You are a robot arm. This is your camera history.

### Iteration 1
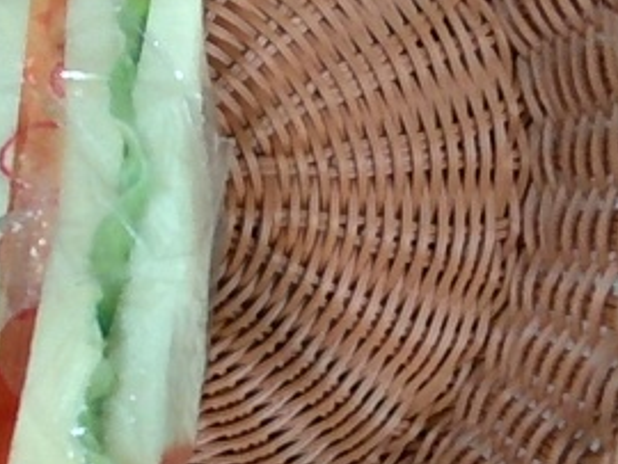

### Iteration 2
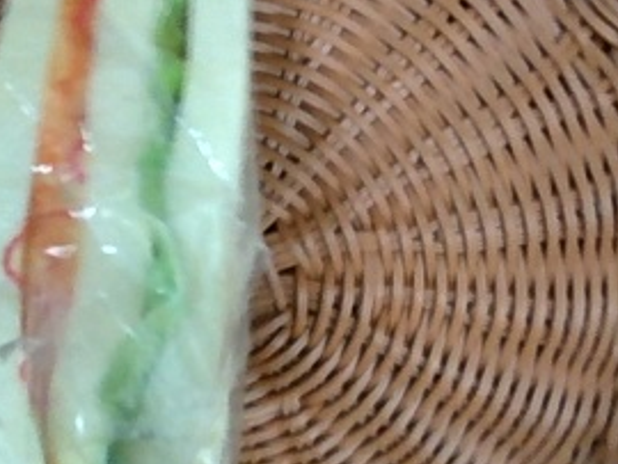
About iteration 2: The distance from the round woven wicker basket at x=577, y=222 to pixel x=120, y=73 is 4.9 in.

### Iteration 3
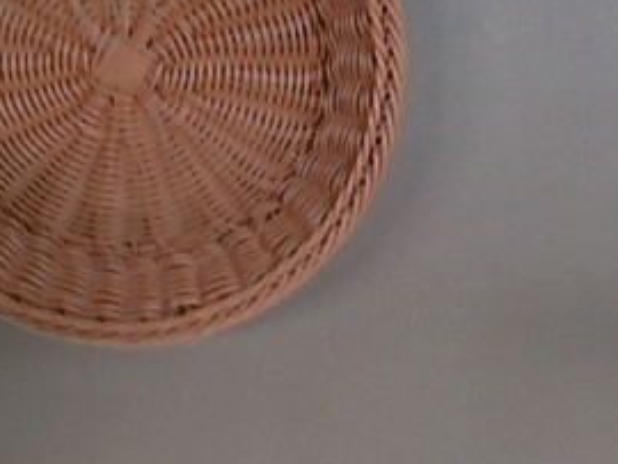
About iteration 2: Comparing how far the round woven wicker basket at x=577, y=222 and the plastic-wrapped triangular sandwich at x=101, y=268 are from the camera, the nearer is the plastic-wrapped triangular sandwich.
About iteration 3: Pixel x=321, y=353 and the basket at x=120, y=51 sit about 8.5 in from each other.
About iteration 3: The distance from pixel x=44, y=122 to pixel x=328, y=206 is 6.5 in.
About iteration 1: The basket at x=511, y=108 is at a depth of 9.5 in.
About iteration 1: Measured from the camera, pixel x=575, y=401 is 9.0 in away.
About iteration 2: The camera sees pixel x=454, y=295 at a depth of 9.2 in.
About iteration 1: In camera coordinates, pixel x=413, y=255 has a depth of 9.8 in.
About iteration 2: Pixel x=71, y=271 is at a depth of 5.5 in.
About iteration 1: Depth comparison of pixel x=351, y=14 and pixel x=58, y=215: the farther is pixel x=351, y=14.
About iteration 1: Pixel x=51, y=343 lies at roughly 5.8 in from the camera.
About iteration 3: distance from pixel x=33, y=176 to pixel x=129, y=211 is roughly 2.3 in
